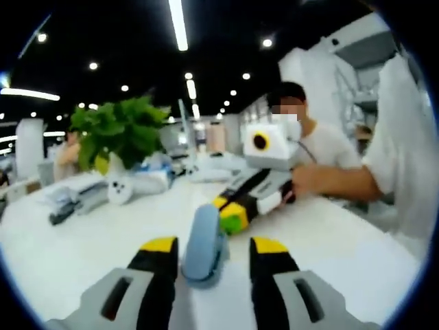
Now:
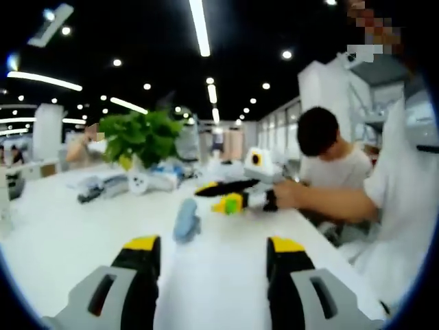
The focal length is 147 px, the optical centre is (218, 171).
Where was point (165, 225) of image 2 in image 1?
[152, 232]
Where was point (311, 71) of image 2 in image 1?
[292, 57]
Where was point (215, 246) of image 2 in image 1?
hidden
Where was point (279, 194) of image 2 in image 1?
moved
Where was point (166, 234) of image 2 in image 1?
hidden
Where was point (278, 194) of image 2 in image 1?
moved
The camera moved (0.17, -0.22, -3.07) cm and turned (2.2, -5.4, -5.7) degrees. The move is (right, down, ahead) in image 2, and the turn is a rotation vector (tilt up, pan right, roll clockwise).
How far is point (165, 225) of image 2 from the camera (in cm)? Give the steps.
Same point in image 1: (152, 232)
Lens distortion: too large to triangulate
Depth ≈ 20.9 cm
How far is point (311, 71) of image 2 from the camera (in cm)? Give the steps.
Same point in image 1: (292, 57)
Lens distortion: too large to triangulate
Depth ≈ 174.0 cm
